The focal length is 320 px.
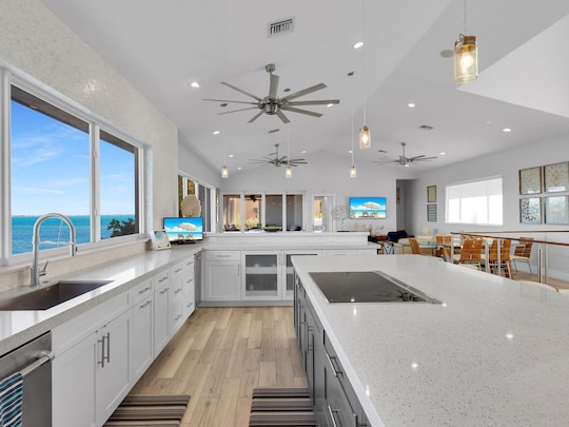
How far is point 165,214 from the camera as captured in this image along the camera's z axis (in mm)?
4459

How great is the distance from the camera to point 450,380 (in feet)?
2.57

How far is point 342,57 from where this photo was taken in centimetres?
407

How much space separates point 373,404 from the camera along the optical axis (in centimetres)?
69

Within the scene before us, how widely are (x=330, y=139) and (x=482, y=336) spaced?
9.30 m

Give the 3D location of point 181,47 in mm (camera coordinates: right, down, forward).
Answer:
(-909, -1456, 2801)

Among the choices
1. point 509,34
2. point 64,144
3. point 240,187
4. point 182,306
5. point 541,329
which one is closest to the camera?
point 541,329

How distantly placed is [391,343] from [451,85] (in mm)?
5399

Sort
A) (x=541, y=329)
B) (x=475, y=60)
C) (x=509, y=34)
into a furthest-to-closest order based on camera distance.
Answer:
(x=509, y=34)
(x=475, y=60)
(x=541, y=329)

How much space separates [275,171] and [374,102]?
5440 millimetres

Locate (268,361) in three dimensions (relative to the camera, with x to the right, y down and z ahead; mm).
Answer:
(-146, 1288, 2794)

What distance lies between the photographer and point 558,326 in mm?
1160

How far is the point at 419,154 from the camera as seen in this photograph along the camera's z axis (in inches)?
370

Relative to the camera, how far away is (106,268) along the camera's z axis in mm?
2522

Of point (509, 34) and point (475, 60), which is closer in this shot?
point (475, 60)

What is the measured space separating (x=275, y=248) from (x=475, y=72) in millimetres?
3159

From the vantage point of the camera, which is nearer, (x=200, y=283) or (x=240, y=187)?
(x=200, y=283)

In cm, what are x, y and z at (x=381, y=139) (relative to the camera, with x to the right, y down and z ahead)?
(262, -199, 882)

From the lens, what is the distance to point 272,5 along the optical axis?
2.57m

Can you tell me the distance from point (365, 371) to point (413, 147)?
8930 mm

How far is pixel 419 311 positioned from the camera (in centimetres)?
133

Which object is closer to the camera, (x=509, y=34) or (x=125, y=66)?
(x=125, y=66)

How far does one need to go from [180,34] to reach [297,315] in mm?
2568
